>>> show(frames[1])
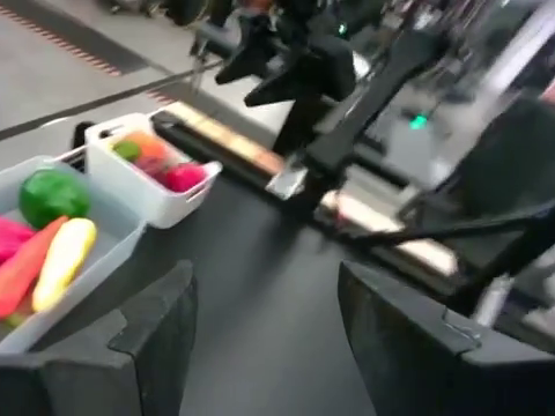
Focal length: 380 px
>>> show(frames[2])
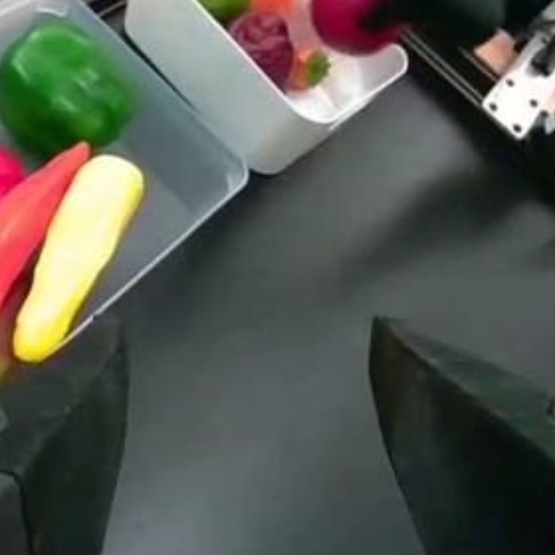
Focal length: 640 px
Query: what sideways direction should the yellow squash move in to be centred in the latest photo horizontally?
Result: right
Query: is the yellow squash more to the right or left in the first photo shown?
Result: left
